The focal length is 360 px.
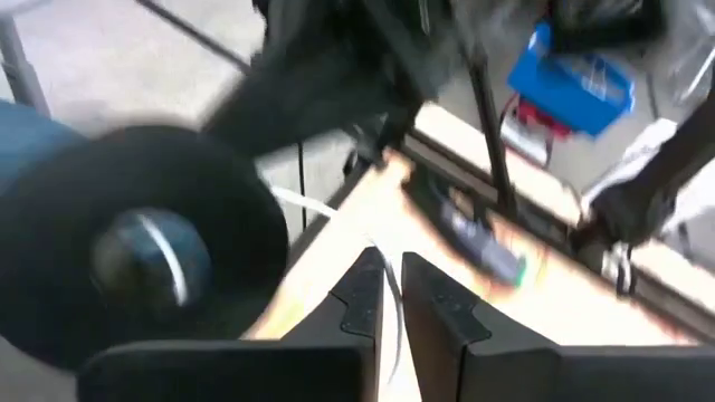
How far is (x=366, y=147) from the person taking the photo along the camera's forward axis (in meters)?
0.583

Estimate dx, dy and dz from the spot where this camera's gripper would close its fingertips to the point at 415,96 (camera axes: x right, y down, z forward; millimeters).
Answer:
(6, -51, 1)

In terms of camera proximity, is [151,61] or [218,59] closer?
[151,61]

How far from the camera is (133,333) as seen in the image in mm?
84

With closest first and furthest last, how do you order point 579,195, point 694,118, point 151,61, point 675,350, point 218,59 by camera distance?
1. point 675,350
2. point 694,118
3. point 579,195
4. point 151,61
5. point 218,59

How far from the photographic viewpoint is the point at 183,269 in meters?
0.085

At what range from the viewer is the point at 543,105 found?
5.835ft

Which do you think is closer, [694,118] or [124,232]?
[124,232]

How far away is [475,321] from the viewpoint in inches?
2.57

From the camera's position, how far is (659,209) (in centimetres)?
46.3

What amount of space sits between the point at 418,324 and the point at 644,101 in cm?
413.2

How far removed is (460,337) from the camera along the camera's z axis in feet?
0.199

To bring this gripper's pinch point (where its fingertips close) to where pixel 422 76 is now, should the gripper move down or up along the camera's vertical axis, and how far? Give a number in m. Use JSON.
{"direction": "up", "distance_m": 0.056}

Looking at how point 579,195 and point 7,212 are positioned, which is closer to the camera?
point 7,212

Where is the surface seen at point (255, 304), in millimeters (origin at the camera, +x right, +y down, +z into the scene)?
(-28, 28, 99)

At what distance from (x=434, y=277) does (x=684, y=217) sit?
197.5 centimetres

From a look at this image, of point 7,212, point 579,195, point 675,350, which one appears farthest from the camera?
point 579,195

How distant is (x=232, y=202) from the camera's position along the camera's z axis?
9.0cm

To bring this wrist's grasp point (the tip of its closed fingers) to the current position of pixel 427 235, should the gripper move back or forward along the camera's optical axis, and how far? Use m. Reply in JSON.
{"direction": "forward", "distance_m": 0.414}

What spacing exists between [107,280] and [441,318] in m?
0.071

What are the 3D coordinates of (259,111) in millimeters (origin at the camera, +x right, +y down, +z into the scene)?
(-31, -28, 112)

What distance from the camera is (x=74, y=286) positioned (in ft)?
0.254

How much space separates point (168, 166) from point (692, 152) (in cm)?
51.5

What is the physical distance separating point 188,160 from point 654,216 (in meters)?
0.576

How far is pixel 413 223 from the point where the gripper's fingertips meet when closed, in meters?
0.424

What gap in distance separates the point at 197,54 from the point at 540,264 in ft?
5.907

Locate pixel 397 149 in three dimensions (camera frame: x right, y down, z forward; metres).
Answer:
(0.062, -0.089, 0.599)
